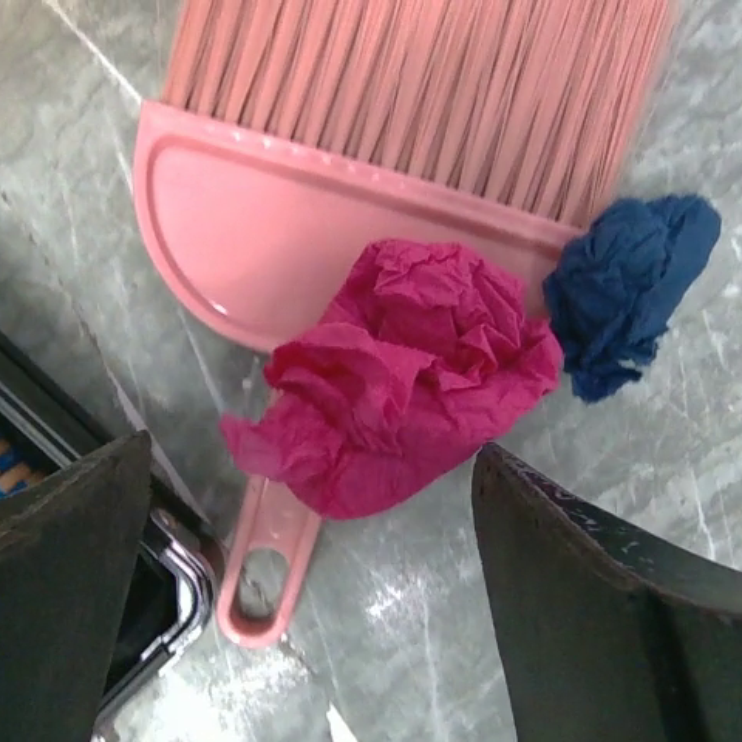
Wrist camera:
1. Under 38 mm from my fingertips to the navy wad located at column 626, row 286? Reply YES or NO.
NO
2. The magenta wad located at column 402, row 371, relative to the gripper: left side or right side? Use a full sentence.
To line up with the magenta wad located at column 402, row 371, the gripper must shift right.
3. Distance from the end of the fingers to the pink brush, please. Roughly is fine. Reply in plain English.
Straight-line range from the fingertips to the pink brush: 60 mm.
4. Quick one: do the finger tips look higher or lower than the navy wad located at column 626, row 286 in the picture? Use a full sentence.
In the picture, the finger tips appear lower than the navy wad located at column 626, row 286.
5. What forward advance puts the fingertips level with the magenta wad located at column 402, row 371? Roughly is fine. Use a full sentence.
The forward offset of the magenta wad located at column 402, row 371 from the gripper's fingertips along the gripper's pointing direction is 8 mm.
